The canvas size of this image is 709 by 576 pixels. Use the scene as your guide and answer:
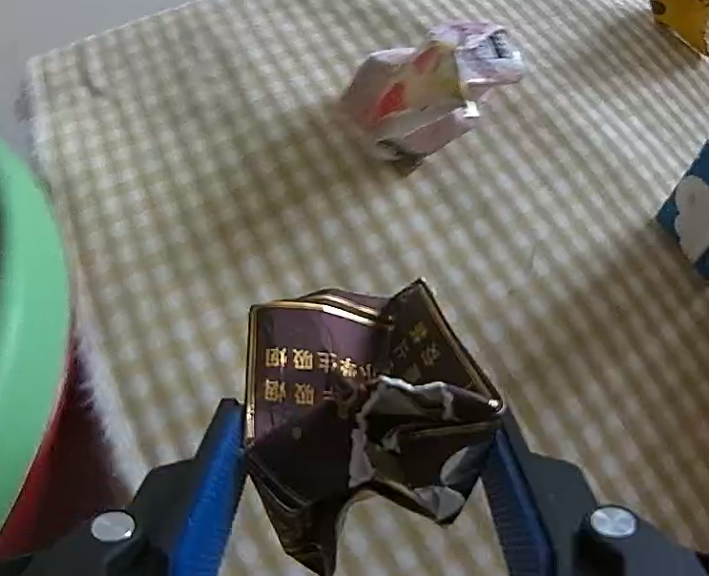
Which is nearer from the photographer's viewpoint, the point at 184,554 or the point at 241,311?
the point at 184,554

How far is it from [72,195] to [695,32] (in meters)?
0.313

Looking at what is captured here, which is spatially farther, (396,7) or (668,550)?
(396,7)

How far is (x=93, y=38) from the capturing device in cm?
25.2

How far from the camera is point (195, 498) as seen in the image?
0.086m

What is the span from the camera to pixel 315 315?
0.425 feet

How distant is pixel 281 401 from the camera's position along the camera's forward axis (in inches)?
4.58

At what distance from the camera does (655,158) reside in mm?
231

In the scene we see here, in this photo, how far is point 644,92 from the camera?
0.252 meters

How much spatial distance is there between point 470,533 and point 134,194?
169mm

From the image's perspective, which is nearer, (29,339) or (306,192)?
(29,339)

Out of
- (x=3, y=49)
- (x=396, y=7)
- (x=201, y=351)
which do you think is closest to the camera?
(x=201, y=351)

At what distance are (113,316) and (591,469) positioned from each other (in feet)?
0.546

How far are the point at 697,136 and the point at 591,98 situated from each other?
5.7 centimetres

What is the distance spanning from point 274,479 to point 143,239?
0.124 meters

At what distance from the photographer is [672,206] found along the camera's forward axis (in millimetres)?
203

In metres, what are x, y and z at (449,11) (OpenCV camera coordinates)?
(0.047, -0.136, 0.265)

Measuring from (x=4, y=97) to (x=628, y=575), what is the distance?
1.578 ft

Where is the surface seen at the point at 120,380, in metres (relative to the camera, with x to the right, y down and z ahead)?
(-0.076, 0.031, 0.179)

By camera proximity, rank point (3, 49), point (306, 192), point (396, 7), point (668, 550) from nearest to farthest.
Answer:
point (668, 550), point (306, 192), point (396, 7), point (3, 49)

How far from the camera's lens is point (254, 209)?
212 mm

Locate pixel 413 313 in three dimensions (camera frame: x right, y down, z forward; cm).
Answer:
(1.3, 0.5, 12.8)

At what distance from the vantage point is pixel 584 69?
0.839 feet
